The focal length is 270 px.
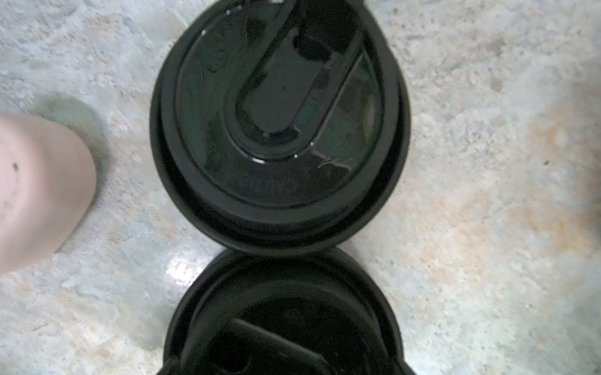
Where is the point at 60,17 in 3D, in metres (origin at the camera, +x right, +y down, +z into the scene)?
(-0.094, -0.061, 0.105)

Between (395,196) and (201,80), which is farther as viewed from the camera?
(395,196)

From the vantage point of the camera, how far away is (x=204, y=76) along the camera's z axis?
82 mm

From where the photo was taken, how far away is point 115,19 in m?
0.106

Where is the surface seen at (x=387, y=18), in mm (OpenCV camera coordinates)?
(33, -60, 114)

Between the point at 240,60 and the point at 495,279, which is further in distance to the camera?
the point at 495,279

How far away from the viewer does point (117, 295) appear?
109 mm

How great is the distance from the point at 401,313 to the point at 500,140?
0.078m

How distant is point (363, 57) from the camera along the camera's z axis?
0.281ft

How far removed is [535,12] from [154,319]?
19.3 cm

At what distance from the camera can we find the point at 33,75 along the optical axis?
10.4 centimetres

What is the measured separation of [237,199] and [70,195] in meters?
0.066

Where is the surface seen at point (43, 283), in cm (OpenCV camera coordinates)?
(-11.2, 3.9, 10.6)

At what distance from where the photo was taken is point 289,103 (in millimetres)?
83

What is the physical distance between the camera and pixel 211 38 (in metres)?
0.084

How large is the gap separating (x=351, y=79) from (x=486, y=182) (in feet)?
0.247

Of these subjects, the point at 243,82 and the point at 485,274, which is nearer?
the point at 243,82

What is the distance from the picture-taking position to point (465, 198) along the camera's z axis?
11.8 centimetres

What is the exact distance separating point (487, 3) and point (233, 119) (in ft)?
0.355

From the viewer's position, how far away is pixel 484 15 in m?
0.116

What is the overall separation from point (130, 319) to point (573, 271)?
193mm
